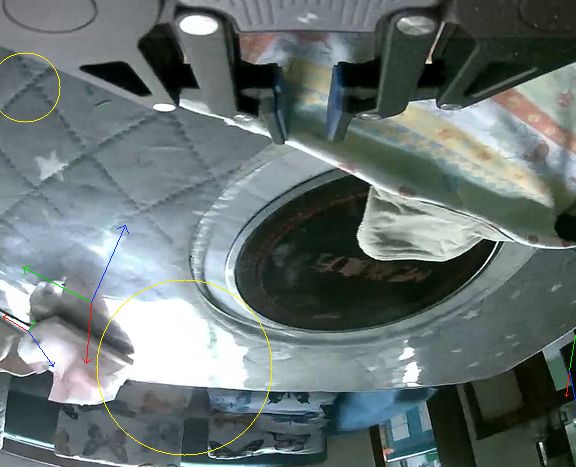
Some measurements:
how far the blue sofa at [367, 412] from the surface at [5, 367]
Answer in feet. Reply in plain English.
The distance from the blue sofa at [367, 412] to the surface at [5, 367] is 4.9 ft.

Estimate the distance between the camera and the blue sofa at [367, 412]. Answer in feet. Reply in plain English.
The blue sofa at [367, 412] has a depth from the camera of 4.9 ft.

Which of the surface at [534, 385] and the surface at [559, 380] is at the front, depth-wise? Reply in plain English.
Measured from the camera, the closer of the surface at [534, 385] and the surface at [559, 380] is the surface at [534, 385].

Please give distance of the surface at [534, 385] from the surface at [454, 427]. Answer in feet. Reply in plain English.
Going straight from the surface at [534, 385] to the surface at [454, 427] covers 3.1 ft.

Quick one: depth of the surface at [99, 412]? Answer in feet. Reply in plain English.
Measured from the camera, the surface at [99, 412] is 4.4 ft away.

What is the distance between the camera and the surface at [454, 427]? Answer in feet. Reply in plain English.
Relative to the camera, the surface at [454, 427] sits at a depth of 7.5 ft.

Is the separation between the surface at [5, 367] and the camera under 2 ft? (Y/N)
Y

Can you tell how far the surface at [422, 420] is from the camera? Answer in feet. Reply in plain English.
Measured from the camera, the surface at [422, 420] is 9.5 ft away.

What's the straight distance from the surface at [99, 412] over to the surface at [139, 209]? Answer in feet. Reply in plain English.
The surface at [139, 209] lies at a distance from the surface at [99, 412] of about 5.2 ft.

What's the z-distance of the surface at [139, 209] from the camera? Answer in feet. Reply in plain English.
The camera is separated from the surface at [139, 209] by 0.7 ft.

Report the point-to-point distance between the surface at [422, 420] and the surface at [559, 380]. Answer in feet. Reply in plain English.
Measured in 3D, the distance from the surface at [422, 420] to the surface at [559, 380] is 6.7 ft.

